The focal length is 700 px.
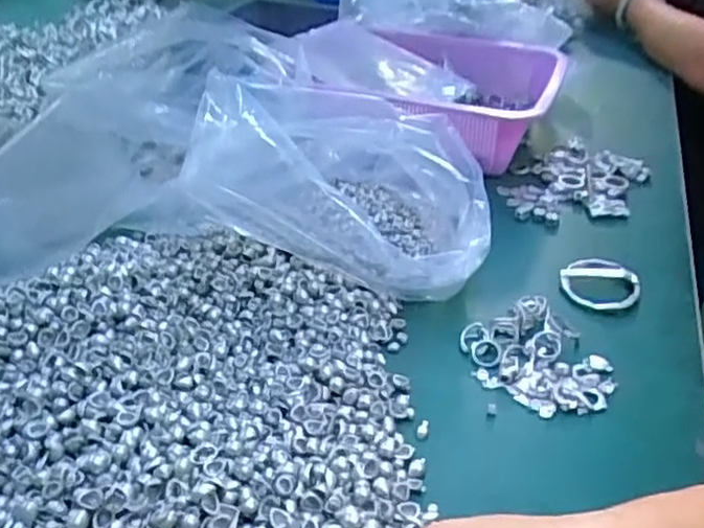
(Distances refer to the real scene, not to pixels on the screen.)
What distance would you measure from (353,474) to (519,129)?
0.372 metres

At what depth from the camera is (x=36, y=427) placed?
38.8 centimetres

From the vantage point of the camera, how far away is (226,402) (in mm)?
435

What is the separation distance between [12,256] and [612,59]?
0.661m

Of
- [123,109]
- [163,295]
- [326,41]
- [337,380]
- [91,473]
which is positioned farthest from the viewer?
[326,41]

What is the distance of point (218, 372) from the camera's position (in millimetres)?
456

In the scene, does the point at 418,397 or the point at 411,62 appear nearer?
the point at 418,397

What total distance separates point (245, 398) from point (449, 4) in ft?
1.595

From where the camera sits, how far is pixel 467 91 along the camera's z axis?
740mm

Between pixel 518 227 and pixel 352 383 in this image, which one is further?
pixel 518 227

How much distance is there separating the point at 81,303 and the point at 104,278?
2.4 centimetres

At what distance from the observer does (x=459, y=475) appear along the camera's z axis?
418 mm

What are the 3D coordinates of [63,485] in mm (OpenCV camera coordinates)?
(-149, 114, 353)

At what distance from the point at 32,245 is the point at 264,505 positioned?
0.258 m

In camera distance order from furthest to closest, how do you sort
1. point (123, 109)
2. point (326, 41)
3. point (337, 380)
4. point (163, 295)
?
point (326, 41), point (123, 109), point (163, 295), point (337, 380)

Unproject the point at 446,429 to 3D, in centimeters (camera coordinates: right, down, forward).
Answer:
(5.8, 10.2, 43.0)

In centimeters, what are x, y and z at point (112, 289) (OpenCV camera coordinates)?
(-16.1, 1.7, 46.6)

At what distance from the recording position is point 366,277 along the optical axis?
52.2 centimetres

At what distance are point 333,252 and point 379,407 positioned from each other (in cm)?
13.5

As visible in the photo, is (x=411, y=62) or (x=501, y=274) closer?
(x=501, y=274)

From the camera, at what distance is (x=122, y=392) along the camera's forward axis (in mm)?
410

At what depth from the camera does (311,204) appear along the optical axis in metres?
0.550

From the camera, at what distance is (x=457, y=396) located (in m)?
0.451
